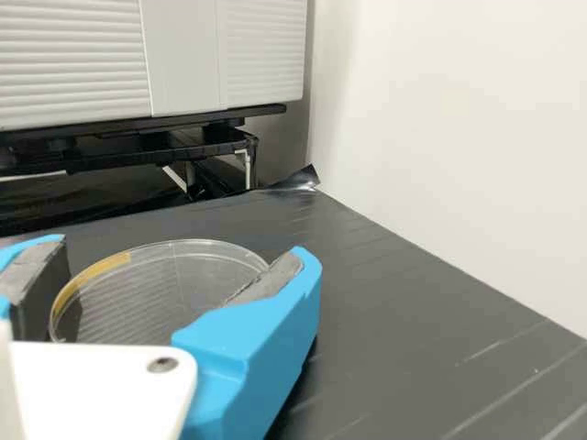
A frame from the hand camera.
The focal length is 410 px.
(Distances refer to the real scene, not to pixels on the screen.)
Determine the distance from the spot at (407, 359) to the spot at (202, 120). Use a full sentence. The distance from the spot at (407, 359) to the spot at (202, 120) is 347 mm.
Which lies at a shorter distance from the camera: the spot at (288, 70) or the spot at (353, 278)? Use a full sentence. Of the spot at (288, 70) and the spot at (353, 278), the camera is closer to the spot at (353, 278).
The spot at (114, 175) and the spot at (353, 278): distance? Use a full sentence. The spot at (114, 175) and the spot at (353, 278) are 741 mm apart.
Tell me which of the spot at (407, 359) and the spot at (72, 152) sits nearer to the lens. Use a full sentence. Between the spot at (407, 359) and the spot at (72, 152), the lens is nearest to the spot at (407, 359).
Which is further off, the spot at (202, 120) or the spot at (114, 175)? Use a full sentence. Of the spot at (202, 120) and the spot at (114, 175), the one with the larger depth is the spot at (114, 175).
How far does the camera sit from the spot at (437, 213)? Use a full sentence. The estimated depth of the spot at (437, 213) from the camera is 388 mm.
